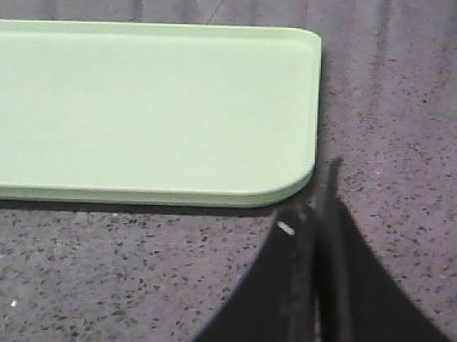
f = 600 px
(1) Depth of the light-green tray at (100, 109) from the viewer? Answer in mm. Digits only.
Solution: 387
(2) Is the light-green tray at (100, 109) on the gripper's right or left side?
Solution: left
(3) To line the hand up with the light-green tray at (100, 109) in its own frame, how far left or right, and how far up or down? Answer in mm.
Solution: left by 134 / down by 78
